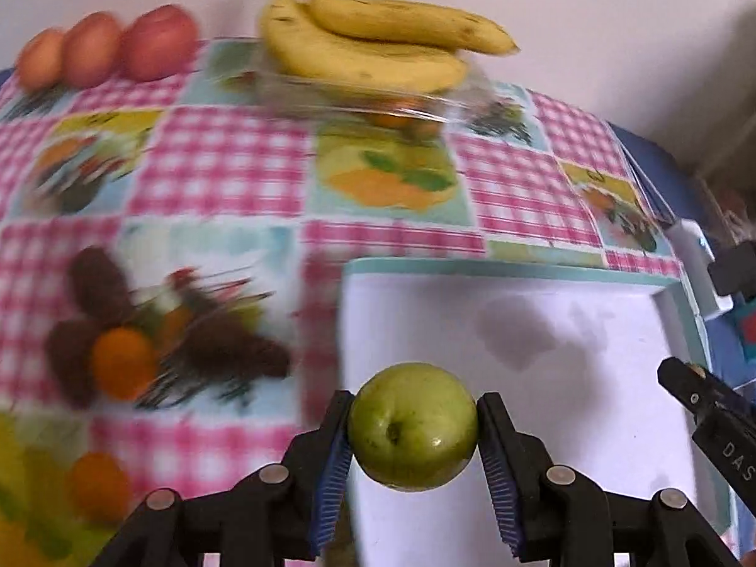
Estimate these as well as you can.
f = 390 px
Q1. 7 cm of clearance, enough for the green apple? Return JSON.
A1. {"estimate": true}

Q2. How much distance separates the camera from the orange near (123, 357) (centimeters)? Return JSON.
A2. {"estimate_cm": 14.4}

